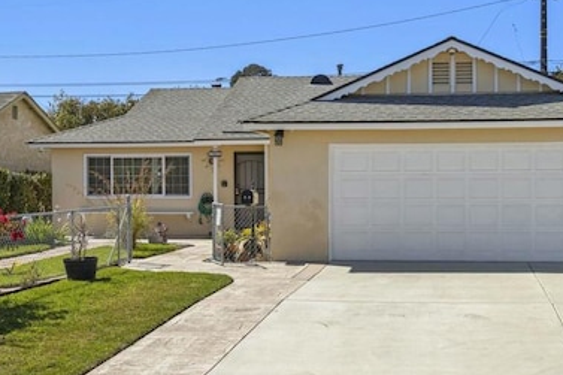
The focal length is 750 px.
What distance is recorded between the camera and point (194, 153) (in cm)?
2129

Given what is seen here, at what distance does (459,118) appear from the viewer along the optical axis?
46.1 ft

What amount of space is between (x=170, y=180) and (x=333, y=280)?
10165 millimetres

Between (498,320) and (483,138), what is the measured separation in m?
5.95

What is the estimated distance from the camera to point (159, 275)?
42.4 ft

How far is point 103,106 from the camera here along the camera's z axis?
49035 millimetres

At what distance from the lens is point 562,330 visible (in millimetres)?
8498

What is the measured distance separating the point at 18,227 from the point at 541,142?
373 inches

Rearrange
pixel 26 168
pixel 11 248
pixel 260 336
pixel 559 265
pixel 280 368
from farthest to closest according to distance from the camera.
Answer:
pixel 26 168
pixel 11 248
pixel 559 265
pixel 260 336
pixel 280 368

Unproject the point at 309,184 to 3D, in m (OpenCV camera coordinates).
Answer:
(0.58, -0.06, 15.12)

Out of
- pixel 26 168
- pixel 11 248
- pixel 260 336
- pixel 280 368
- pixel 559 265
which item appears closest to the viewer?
pixel 280 368

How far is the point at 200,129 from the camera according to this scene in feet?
70.1

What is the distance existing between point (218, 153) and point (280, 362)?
13003 millimetres

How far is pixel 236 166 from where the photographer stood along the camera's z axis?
67.8ft

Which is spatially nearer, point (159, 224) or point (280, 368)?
point (280, 368)

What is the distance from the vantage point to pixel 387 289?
11.6 meters

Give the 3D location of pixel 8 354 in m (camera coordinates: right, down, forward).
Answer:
(-2.81, 1.72, 7.86)

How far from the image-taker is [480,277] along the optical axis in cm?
1256

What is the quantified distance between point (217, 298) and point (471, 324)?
391cm

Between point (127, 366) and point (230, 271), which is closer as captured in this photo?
point (127, 366)

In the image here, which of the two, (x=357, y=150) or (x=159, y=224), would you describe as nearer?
(x=357, y=150)

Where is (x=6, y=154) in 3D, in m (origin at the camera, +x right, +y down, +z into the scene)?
(-10.63, -1.28, 29.50)

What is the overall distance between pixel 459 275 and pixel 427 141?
119 inches
